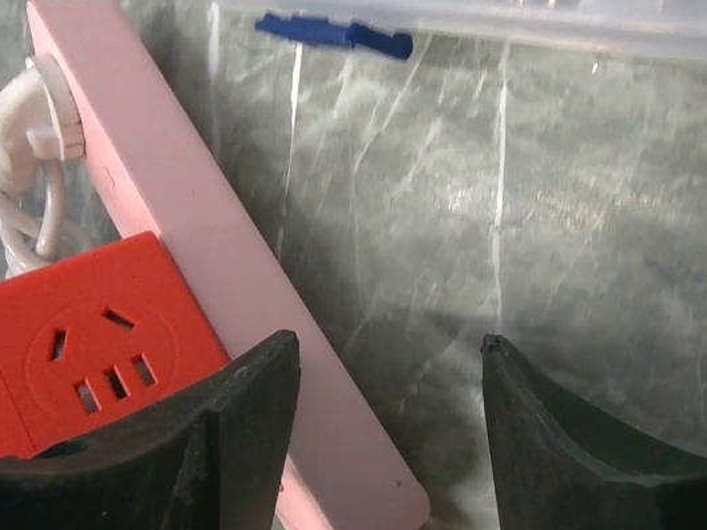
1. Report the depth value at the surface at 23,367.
5.6 inches.
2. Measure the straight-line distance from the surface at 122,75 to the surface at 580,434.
6.8 inches.
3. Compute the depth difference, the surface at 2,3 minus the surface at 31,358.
5.8 inches.
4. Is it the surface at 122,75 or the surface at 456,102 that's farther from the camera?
The surface at 122,75.
